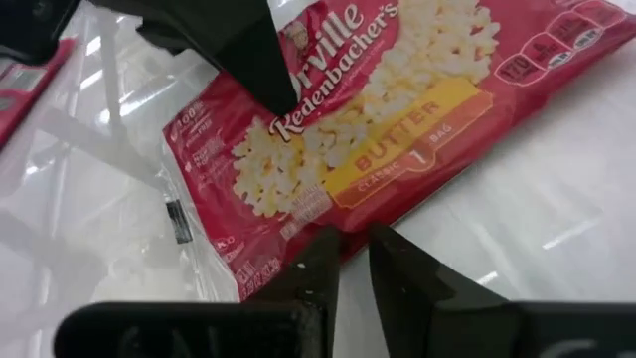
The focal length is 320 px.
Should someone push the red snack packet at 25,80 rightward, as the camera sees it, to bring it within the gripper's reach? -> Yes
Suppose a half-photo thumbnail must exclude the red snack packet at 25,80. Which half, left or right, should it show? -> Right
